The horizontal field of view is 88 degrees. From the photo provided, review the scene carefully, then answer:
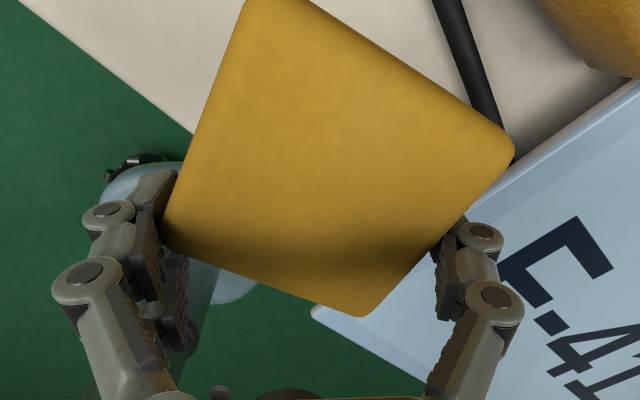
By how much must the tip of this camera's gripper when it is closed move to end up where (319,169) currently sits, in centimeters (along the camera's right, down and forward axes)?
(0.6, -1.4, -4.9)

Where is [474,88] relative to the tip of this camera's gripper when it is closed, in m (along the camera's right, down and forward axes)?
(0.115, -0.083, 0.087)

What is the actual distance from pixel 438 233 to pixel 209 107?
3.19 inches

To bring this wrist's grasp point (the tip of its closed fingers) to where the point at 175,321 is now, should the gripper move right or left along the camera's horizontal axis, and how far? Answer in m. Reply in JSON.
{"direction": "left", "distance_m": 0.040}

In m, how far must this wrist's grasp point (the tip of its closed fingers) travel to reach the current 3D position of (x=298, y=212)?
0.041

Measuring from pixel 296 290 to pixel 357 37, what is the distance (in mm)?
86

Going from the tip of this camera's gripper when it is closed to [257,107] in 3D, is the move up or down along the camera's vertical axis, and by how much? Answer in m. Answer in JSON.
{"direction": "up", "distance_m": 0.029}

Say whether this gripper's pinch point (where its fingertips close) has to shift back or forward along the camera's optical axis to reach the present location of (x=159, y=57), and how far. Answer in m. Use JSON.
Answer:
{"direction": "forward", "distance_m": 0.081}

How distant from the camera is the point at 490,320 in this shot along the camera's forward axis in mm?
86

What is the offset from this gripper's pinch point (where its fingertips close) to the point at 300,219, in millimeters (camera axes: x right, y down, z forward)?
(0, 1, -40)

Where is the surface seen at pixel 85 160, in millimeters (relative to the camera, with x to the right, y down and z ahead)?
(-750, -126, 1062)

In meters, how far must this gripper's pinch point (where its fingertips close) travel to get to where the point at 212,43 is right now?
0.149

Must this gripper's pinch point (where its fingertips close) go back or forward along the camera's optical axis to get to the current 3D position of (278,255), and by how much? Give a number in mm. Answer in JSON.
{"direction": "back", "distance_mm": 32}

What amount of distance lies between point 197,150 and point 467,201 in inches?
3.27

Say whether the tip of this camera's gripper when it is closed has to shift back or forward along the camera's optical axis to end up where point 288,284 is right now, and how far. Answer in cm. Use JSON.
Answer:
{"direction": "back", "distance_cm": 2.5}

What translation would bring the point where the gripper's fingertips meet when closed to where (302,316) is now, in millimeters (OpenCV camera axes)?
(-73, 520, 1350)

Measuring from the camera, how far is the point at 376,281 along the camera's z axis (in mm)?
121

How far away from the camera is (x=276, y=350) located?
1625 millimetres

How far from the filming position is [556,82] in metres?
0.243

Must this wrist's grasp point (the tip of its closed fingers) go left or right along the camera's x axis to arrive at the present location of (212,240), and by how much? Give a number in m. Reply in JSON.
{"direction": "left", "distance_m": 0.029}
